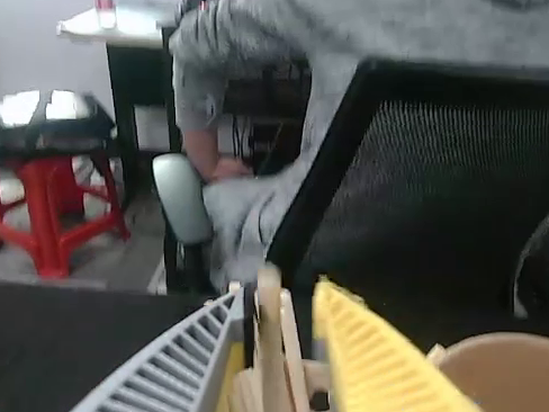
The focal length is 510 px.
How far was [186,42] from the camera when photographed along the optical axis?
2.751 feet

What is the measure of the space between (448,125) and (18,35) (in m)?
2.04

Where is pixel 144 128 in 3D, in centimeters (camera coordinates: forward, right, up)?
(194.9, -49.3, 29.2)

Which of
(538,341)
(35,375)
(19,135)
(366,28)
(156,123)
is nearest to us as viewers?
(538,341)

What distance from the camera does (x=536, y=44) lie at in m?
0.66

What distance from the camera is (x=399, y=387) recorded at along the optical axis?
9.1cm

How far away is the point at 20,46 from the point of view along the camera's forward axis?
2038 mm

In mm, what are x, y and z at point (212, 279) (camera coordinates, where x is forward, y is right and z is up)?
(737, -90, -106)

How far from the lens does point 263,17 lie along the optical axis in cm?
77.3

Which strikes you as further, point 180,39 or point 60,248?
point 60,248

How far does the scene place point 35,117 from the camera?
1431 millimetres

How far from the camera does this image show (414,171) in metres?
0.48

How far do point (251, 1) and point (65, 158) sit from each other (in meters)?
0.93

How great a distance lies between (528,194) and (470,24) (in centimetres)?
24.5

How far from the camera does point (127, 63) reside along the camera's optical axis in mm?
1679

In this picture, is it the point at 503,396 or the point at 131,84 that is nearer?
the point at 503,396

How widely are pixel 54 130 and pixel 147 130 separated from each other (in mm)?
533

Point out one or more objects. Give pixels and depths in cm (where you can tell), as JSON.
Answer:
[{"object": "wooden chopstick", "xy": [269, 363]}, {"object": "office chair", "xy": [461, 169], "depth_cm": 48.9}]
